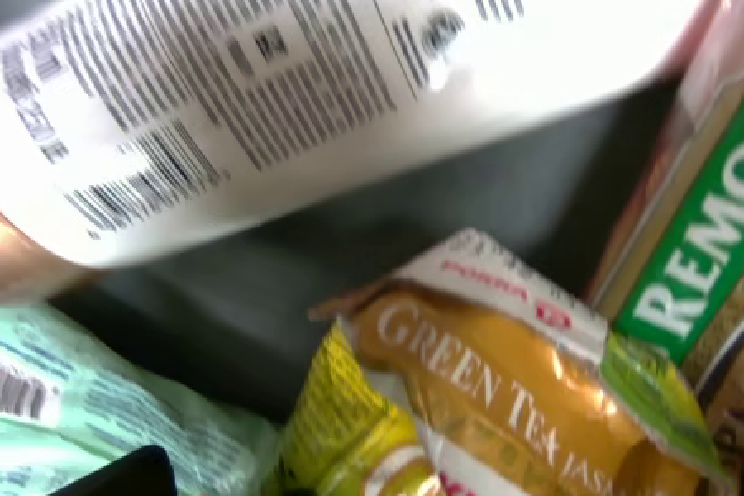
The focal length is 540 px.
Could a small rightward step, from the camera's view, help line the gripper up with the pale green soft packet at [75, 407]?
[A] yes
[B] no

B

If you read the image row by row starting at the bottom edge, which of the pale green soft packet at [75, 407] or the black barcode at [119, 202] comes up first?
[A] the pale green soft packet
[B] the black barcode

A

